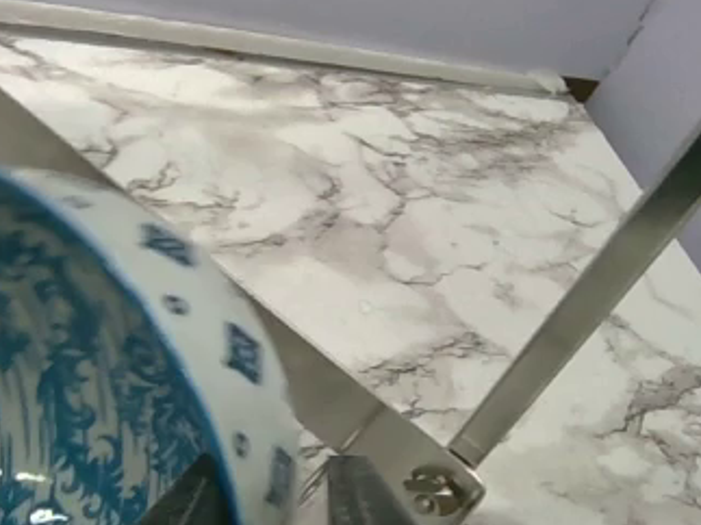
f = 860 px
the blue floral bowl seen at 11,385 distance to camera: 7.4 inches
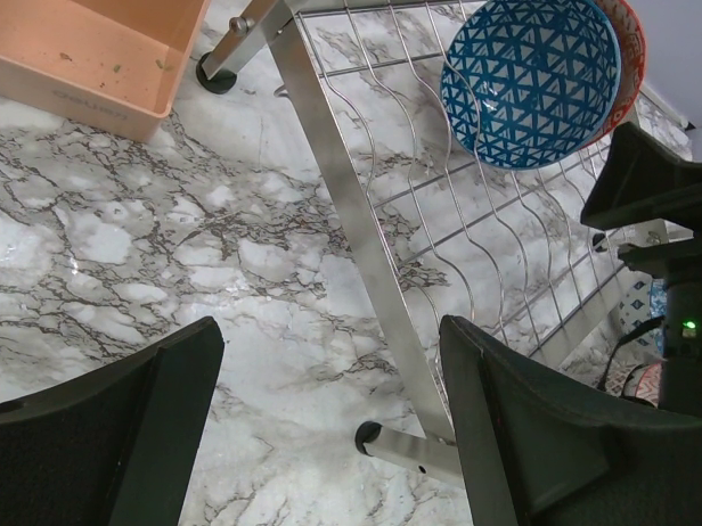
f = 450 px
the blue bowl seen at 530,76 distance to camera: 12.0 inches
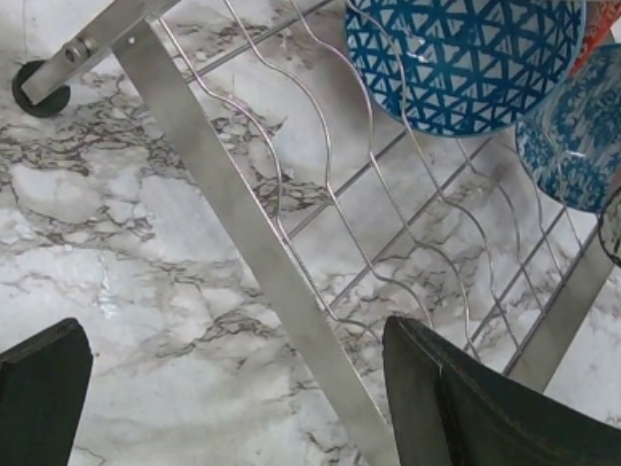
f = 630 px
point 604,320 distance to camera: 23.0 inches
